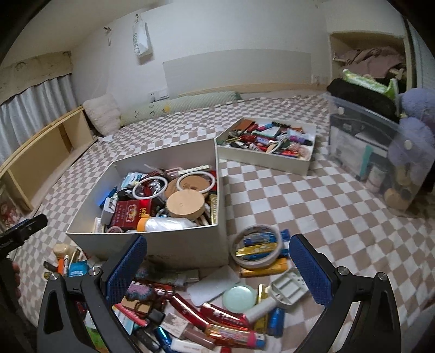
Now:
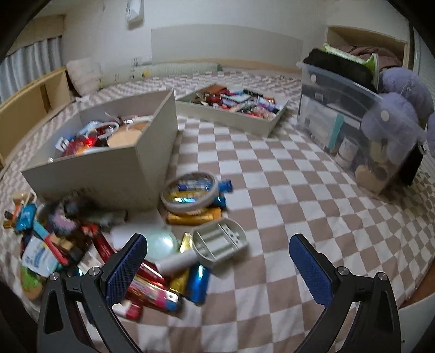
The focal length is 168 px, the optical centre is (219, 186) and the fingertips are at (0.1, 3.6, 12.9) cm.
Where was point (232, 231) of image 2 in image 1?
[298, 276]
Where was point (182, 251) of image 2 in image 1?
[260, 299]
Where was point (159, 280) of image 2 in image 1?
[245, 325]
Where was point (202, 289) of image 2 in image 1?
[280, 325]
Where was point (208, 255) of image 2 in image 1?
[284, 299]
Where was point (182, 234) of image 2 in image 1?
[257, 285]
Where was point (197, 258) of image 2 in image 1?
[276, 304]
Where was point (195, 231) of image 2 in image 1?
[271, 283]
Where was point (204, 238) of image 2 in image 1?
[279, 287]
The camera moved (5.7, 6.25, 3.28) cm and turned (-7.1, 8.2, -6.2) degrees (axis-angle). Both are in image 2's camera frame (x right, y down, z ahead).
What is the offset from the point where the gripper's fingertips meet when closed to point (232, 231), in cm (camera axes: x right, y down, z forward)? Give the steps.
In image 1: (298, 276)
Lens distortion: too large to triangulate
Depth: about 20.5 cm
Right of the camera: about 1.7 cm
Down from the camera: about 5.6 cm
From the fingertips = (right, down, depth) - fingertips = (1.7, 5.6, 20.5) - (0.1, 3.6, 12.9) = (1.6, 2.0, 7.6) cm
Would closing now pinch that exact spot? no
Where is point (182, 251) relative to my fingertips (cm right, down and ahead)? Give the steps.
In image 1: (260, 299)
Lens distortion: too large to triangulate
Depth: about 18.5 cm
Right of the camera: about -4.4 cm
Down from the camera: about 7.6 cm
From the fingertips = (right, down, depth) - fingertips = (-4.4, 7.6, 18.5) - (0.1, 3.6, 12.9) = (-4.5, 4.0, 5.6) cm
Would closing now pinch that exact spot? no
